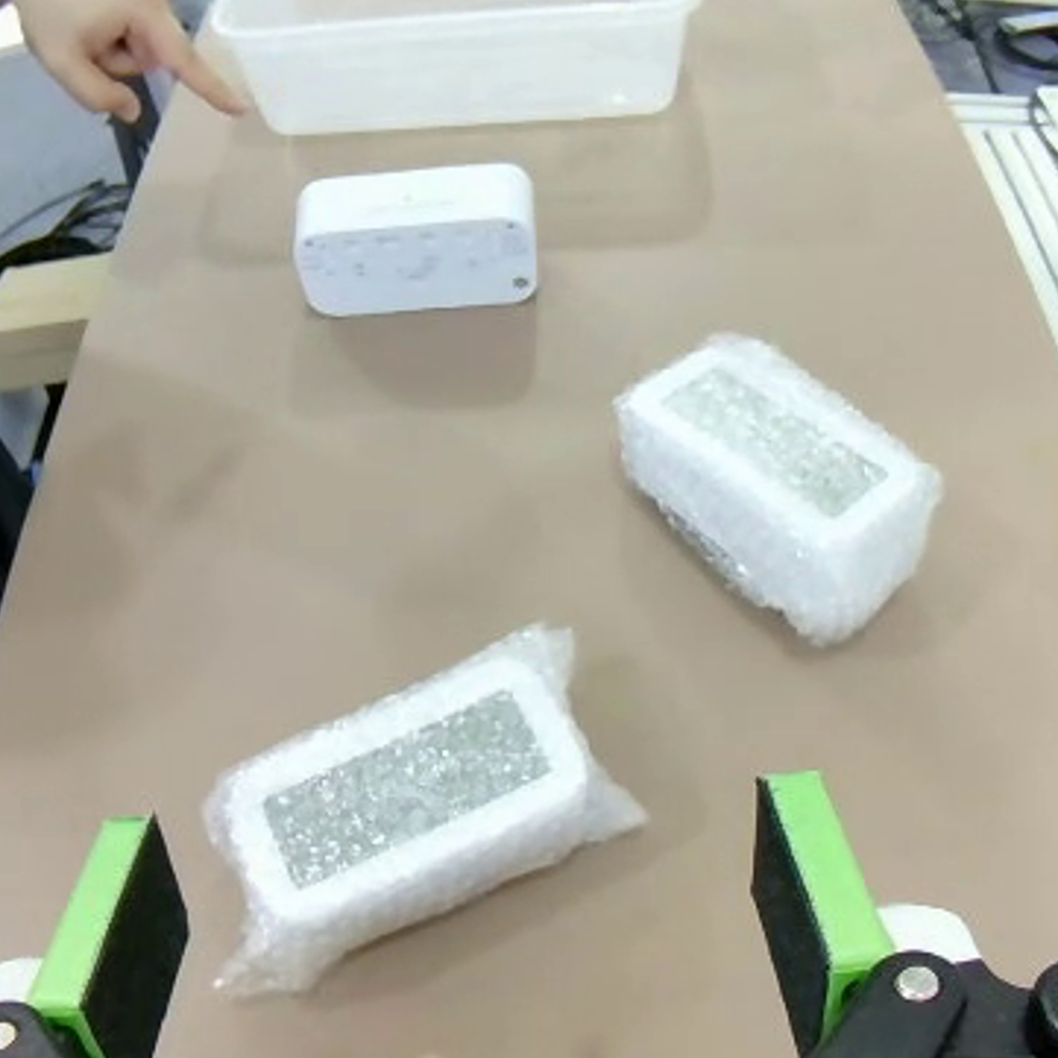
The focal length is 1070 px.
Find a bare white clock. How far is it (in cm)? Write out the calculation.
Location: (417, 241)
Opposite edges: (293, 251), (535, 231)
Apparent size = sqrt((535 - 293)^2 + (251 - 231)^2) = 243 px
Real size: about 13.5 cm
Depth = focal length * real size / apparent size = 1070 * 13.5 / 243 = 59.4 cm
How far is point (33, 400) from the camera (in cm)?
178.1
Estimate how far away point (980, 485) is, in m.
0.509
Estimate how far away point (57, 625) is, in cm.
53.2
